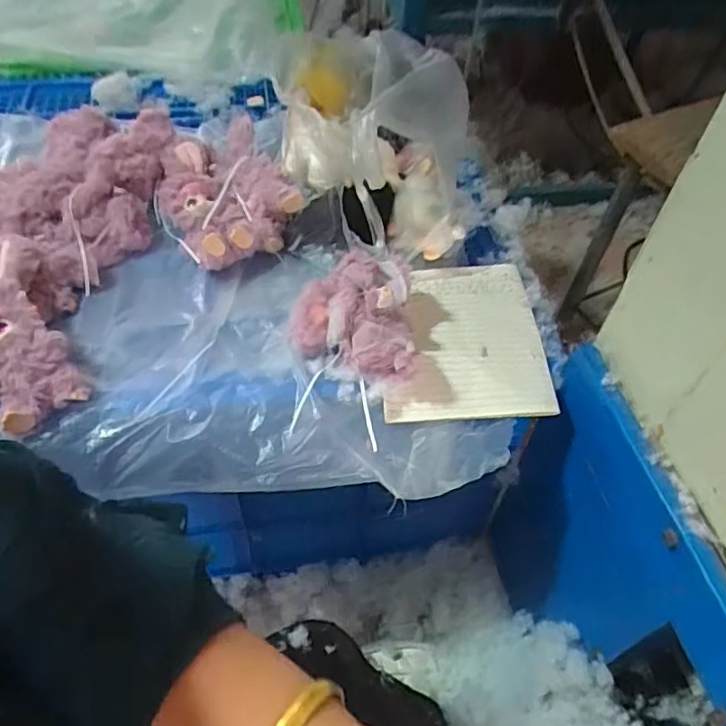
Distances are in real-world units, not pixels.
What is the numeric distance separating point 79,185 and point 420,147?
0.408m

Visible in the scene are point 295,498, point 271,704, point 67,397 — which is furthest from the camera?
point 295,498

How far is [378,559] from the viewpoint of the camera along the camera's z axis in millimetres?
938

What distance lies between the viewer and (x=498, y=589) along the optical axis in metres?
0.851

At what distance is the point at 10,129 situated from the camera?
788 millimetres

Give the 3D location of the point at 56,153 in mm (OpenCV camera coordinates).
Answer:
(-374, -256, 751)

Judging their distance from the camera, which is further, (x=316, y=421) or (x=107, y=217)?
(x=107, y=217)

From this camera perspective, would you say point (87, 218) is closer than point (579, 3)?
Yes

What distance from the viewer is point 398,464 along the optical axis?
59.5 cm

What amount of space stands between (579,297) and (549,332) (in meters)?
0.656

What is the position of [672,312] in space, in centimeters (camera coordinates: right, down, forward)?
(25.1, -4.1, 49.8)

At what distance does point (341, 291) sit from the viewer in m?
0.600

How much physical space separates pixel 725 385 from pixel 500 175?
131.9 centimetres

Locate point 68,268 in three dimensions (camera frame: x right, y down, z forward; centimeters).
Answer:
(-30.9, -9.9, 64.7)

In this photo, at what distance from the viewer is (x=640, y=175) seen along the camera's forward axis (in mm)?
1012

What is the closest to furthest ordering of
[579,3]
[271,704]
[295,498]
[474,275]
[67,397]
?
[271,704] < [67,397] < [474,275] < [295,498] < [579,3]

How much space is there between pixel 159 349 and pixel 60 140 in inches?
13.31

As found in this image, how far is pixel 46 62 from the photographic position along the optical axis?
2.934 feet

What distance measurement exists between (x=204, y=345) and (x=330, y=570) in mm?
461

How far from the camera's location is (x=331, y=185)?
663mm

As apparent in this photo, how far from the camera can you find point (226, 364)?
0.597m

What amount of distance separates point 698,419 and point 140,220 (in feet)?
1.995

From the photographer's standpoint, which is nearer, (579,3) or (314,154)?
(314,154)
